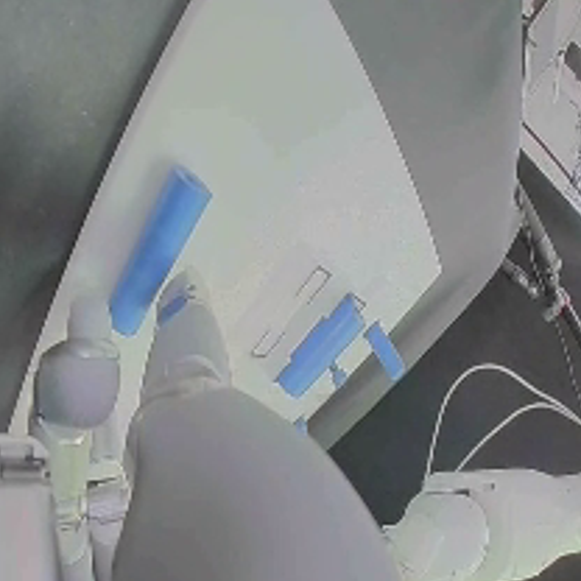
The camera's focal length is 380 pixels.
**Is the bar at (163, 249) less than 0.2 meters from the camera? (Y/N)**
Y

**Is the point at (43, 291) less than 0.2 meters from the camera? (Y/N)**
Y

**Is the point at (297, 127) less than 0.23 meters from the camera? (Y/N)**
Y

